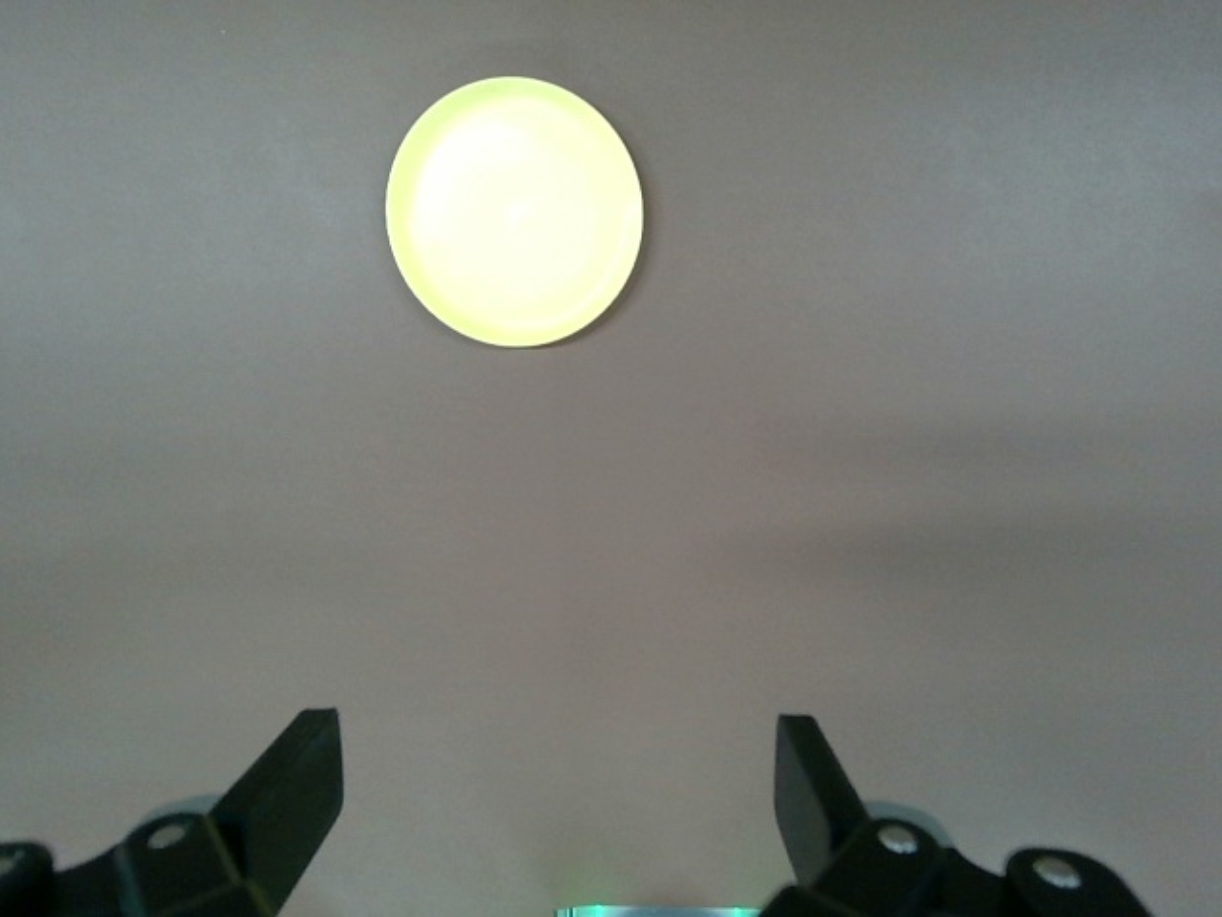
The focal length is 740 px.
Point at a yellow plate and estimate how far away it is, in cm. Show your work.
Location: (516, 211)
Opposite edges: (420, 117), (608, 305)
Apparent size = √((608 - 420)² + (305 - 117)²) = 266 px
Physical size ≈ 18.3 cm
Distance from the camera = focal length · physical size / apparent size = 740 · 18.3 / 266 = 50.9 cm
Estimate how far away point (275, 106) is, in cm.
52.9
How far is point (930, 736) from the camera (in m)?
0.636
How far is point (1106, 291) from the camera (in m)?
0.540
